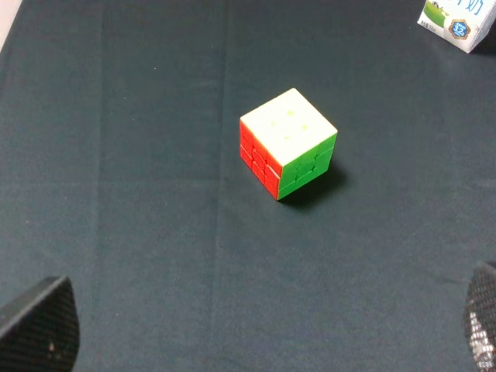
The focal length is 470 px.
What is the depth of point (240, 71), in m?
0.469
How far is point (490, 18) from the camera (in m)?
0.451
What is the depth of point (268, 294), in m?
0.354
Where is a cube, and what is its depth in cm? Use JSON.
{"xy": [287, 144], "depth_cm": 36.1}
